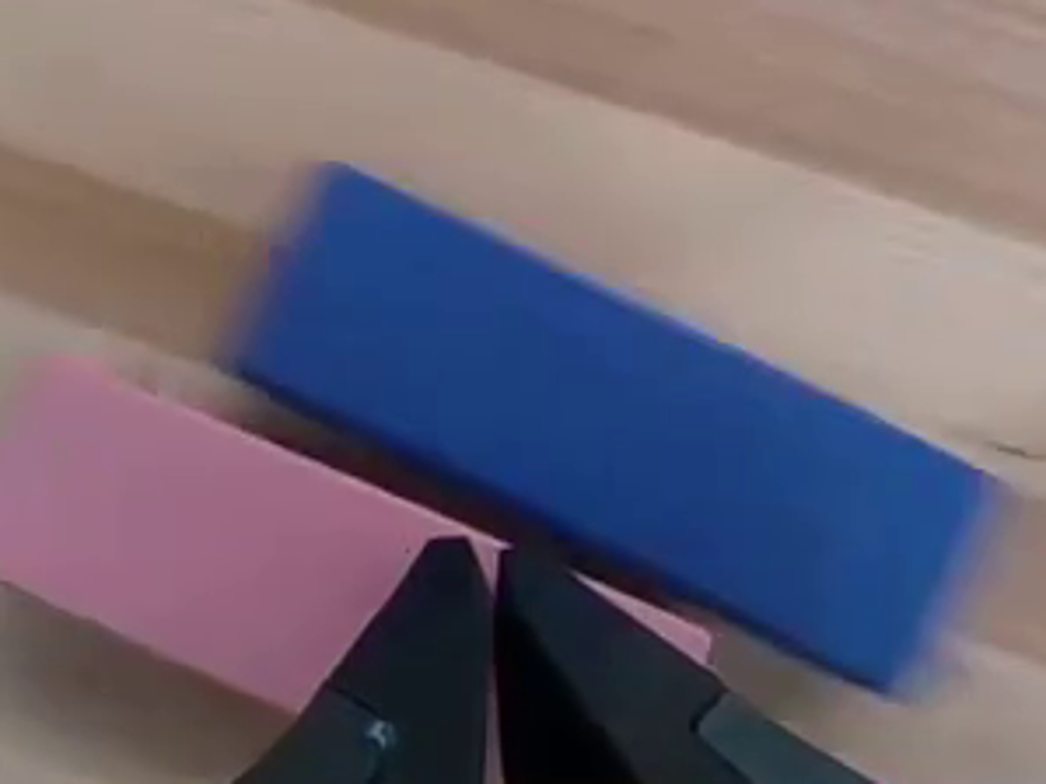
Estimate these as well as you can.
Q1. Is it true or false that the pink block at (180, 547) lies on the side of the blue block at (610, 425) opposite the left?
(A) true
(B) false
A1. B

Q2. From the camera's viewpoint, would 'go left of the pink block at (180, 547)' be a good hint for finding the blue block at (610, 425)?
(A) yes
(B) no
A2. B

Q3. If a scanner read this picture from top to bottom, which of the pink block at (180, 547) or the blue block at (610, 425) would get scanned first?
(A) the blue block
(B) the pink block
A3. A

